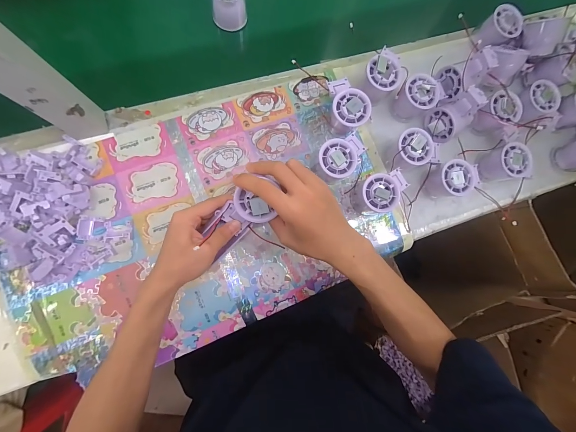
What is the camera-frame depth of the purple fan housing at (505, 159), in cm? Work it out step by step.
Edge pixels: (478, 161), (532, 161)
Real size across the view ~ 9.4 cm
Size in pixels = 532 - 478 = 54 px
Focal length ~ 260 px
Distance = focal length * real size / size in pixels = 260 * 9.4 / 54 = 45.3 cm
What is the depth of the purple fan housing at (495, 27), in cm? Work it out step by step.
Edge pixels: (516, 7), (480, 46)
Real size across the view ~ 9.6 cm
Size in pixels = sqrt((516 - 480)**2 + (46 - 7)**2) = 53 px
Distance = focal length * real size / size in pixels = 260 * 9.6 / 53 = 47.1 cm
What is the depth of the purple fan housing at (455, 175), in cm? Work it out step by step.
Edge pixels: (427, 179), (479, 179)
Real size across the view ~ 8.6 cm
Size in pixels = 479 - 427 = 52 px
Distance = focal length * real size / size in pixels = 260 * 8.6 / 52 = 43.0 cm
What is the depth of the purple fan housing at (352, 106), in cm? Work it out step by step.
Edge pixels: (345, 78), (345, 134)
Real size across the view ~ 9.0 cm
Size in pixels = 134 - 78 = 56 px
Distance = focal length * real size / size in pixels = 260 * 9.0 / 56 = 41.8 cm
